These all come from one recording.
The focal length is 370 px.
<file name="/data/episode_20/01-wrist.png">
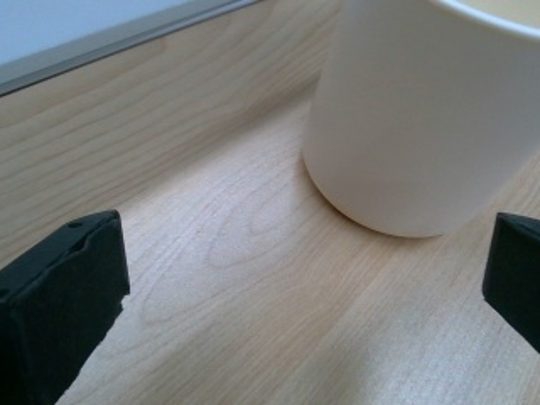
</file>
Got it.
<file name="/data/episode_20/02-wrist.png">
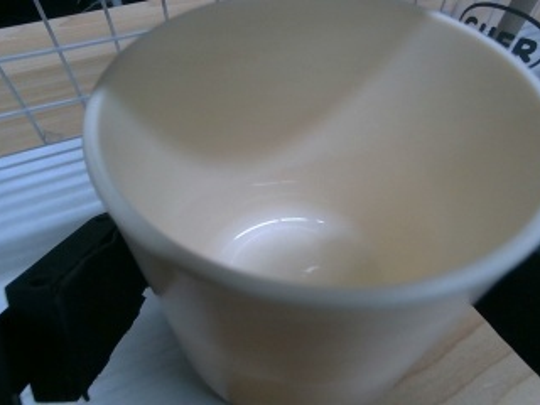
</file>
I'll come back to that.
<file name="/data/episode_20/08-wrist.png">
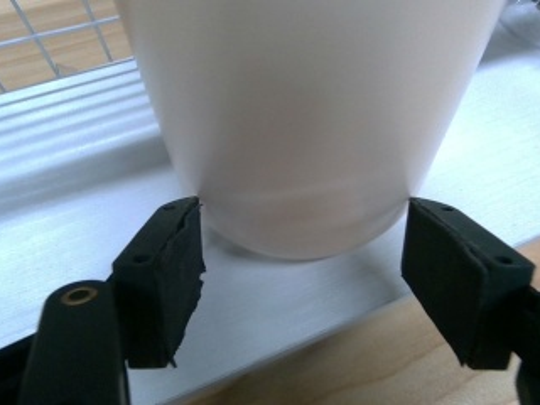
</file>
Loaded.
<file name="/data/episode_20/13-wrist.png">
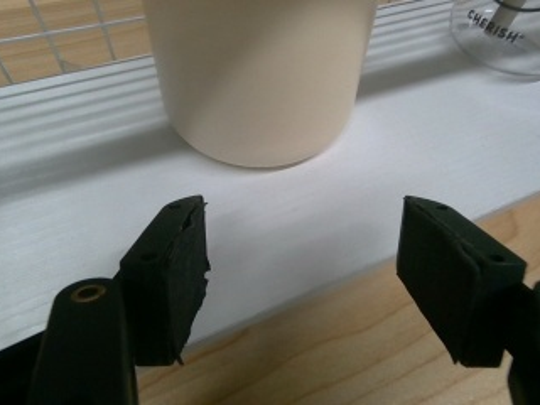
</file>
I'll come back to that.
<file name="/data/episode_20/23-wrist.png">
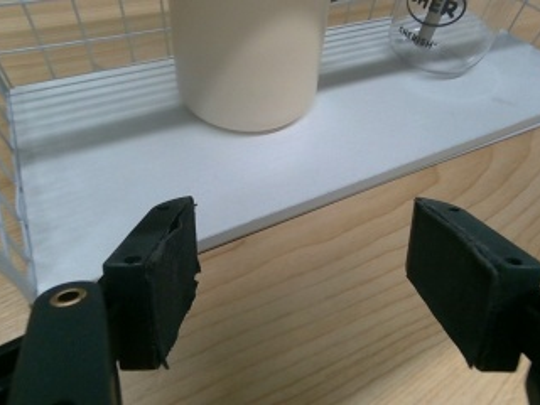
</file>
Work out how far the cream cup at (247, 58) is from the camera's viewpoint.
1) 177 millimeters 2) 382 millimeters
1
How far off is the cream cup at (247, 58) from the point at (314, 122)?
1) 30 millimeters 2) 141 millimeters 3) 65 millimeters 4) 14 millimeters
3
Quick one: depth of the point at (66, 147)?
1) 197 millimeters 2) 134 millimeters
1
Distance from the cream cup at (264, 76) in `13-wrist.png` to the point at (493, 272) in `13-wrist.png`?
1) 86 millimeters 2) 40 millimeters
1
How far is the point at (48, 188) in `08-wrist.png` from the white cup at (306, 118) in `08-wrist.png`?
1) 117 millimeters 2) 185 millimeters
1
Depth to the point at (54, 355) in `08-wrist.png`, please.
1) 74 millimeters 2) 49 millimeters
2
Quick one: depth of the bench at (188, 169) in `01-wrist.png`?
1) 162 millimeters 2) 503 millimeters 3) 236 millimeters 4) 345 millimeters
1
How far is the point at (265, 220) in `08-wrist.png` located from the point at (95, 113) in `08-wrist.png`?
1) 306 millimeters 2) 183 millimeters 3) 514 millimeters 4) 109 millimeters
4
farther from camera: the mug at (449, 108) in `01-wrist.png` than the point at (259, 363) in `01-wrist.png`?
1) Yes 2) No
2
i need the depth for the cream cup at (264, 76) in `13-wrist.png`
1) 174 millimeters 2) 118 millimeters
2
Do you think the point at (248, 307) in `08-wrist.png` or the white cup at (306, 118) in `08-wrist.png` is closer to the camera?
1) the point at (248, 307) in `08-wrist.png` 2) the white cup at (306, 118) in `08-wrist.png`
2
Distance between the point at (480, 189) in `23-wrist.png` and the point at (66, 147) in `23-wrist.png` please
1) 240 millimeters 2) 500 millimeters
1
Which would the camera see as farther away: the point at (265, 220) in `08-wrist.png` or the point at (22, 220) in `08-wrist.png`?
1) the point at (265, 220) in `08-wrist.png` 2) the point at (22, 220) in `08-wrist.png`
2
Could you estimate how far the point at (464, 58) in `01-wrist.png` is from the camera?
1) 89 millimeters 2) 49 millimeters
1
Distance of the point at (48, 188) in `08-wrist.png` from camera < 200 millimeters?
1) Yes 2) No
1
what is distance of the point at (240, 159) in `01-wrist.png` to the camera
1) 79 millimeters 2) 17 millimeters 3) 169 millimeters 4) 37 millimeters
3
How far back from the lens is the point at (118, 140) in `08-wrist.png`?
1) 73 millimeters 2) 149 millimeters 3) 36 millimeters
2
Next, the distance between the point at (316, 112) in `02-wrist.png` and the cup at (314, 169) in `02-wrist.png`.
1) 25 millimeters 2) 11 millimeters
1
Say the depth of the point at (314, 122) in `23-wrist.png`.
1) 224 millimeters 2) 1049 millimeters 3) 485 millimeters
1
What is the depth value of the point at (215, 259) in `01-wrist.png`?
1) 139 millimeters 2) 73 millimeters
1
